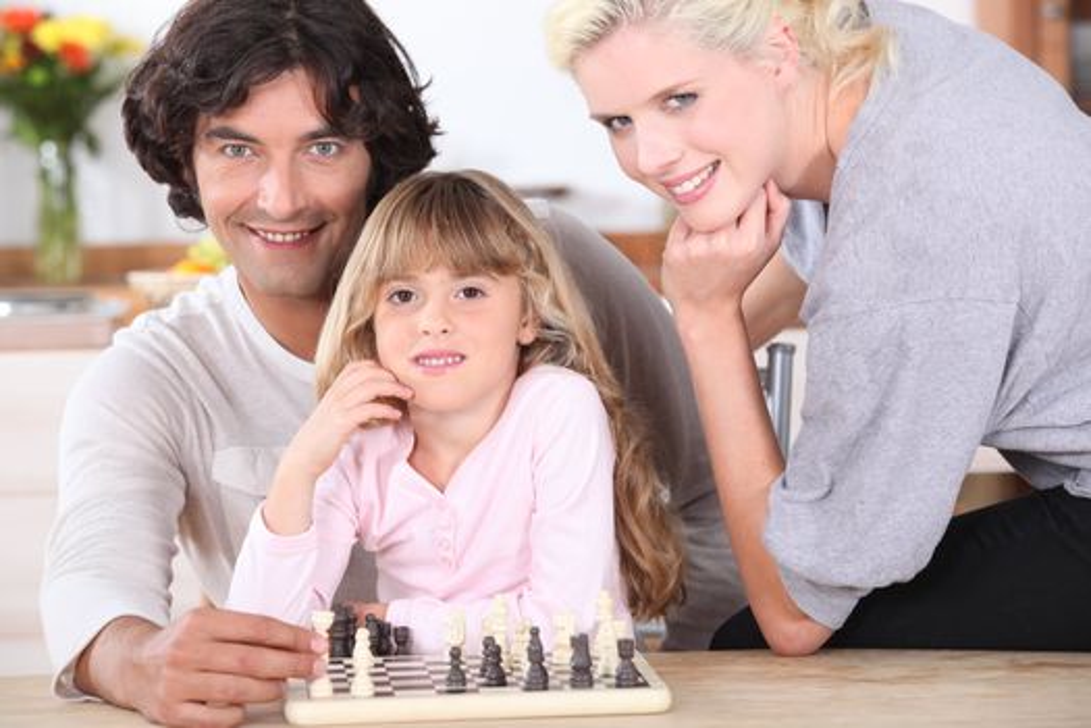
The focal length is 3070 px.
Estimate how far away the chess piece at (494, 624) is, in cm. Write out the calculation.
Edge pixels: (502, 595), (502, 653)
Real span ≈ 4.1 cm
Apparent span = 653 - 595 = 58 px
Depth = focal length * real span / apparent span = 3070 * 4.1 / 58 = 217.0 cm
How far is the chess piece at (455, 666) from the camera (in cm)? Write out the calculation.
Edge pixels: (456, 646), (456, 692)
Real span ≈ 3.2 cm
Apparent span = 692 - 646 = 46 px
Depth = focal length * real span / apparent span = 3070 * 3.2 / 46 = 213.6 cm
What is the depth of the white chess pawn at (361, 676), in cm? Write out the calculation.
Edge pixels: (363, 660), (362, 697)
Real span ≈ 2.5 cm
Apparent span = sqrt((363 - 362)^2 + (697 - 660)^2) = 37 px
Depth = focal length * real span / apparent span = 3070 * 2.5 / 37 = 207.4 cm
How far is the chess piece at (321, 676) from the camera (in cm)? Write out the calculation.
Edge pixels: (322, 609), (320, 698)
Real span ≈ 6.1 cm
Apparent span = sqrt((322 - 320)^2 + (698 - 609)^2) = 89 px
Depth = focal length * real span / apparent span = 3070 * 6.1 / 89 = 210.4 cm
